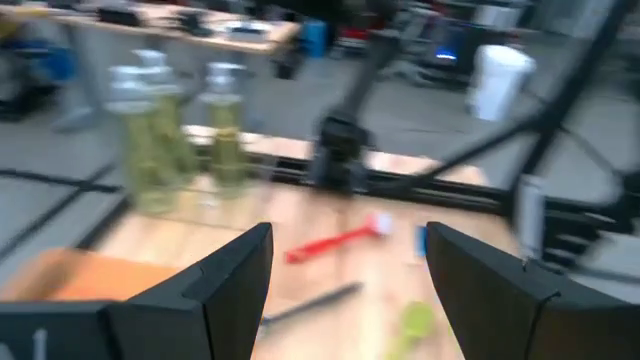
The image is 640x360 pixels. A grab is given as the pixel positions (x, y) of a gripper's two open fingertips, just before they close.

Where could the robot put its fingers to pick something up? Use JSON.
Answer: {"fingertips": [[355, 225], [366, 247]]}

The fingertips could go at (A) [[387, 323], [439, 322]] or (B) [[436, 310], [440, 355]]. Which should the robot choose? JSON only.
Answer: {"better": "A", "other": "misses"}

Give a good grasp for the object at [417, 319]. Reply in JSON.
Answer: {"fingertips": [[395, 313], [431, 336]]}

